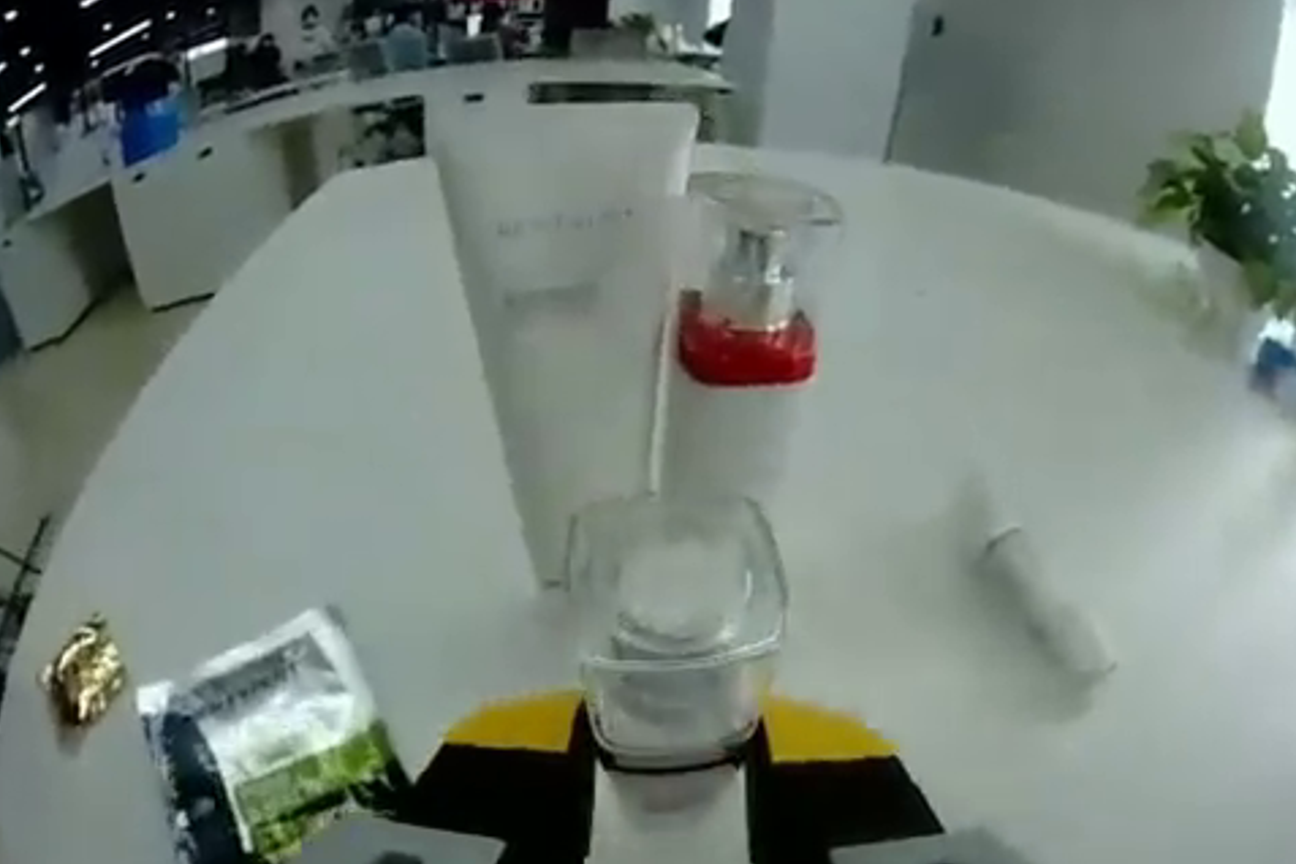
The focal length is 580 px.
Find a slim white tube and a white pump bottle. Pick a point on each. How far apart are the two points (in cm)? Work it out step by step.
Slim white tube: pixel (1036, 590), depth ≈ 24.3 cm
White pump bottle: pixel (743, 360), depth ≈ 14.8 cm
Difference across the image ≈ 19.1 cm
Depth difference = 24.3 - 14.8 = 9.5 cm
Straight-line distance = √(difference across the image² + depth difference²) = √(19.1² + 9.5²) = 21.3 cm
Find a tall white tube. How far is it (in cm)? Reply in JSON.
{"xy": [569, 313], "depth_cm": 13.4}
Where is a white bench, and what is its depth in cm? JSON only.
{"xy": [324, 436], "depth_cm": 29.3}
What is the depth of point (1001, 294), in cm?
52.1
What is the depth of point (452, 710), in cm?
18.7
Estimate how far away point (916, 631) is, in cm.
22.6
